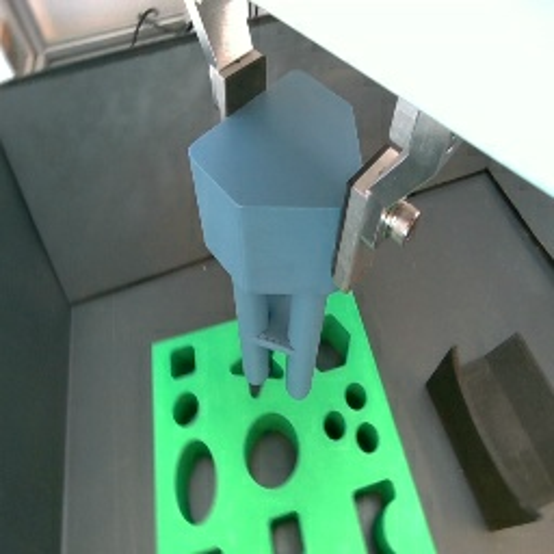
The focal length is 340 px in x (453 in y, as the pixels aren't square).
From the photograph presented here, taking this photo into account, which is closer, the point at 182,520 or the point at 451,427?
the point at 182,520

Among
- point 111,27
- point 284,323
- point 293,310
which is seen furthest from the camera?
point 111,27

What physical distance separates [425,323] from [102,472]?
0.400 metres

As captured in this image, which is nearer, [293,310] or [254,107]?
[254,107]

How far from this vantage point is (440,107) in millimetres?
68

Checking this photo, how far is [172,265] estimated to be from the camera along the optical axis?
46.8cm

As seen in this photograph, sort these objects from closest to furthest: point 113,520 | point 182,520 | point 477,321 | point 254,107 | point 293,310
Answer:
point 254,107
point 293,310
point 182,520
point 113,520
point 477,321

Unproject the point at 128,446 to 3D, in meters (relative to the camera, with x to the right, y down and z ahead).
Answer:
(-0.158, 0.140, 0.376)

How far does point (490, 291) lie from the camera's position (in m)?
0.442

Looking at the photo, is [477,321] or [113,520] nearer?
[113,520]

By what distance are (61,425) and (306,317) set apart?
34.0 cm

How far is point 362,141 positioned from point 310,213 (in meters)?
0.397

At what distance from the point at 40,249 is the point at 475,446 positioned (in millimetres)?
523

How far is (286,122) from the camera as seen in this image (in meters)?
0.148

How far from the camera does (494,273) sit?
453 millimetres

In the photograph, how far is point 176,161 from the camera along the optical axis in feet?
1.459

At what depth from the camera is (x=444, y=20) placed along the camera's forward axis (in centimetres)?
6.1

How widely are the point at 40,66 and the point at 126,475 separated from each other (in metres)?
0.711

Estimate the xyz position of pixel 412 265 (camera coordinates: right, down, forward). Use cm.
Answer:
(19.5, -1.5, 46.4)

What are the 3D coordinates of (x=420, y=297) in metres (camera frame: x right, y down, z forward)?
(0.197, 0.018, 0.442)

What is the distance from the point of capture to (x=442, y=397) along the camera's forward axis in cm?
36.1

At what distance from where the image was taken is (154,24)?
2.553 feet

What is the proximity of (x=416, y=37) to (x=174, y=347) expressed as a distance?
0.344 m
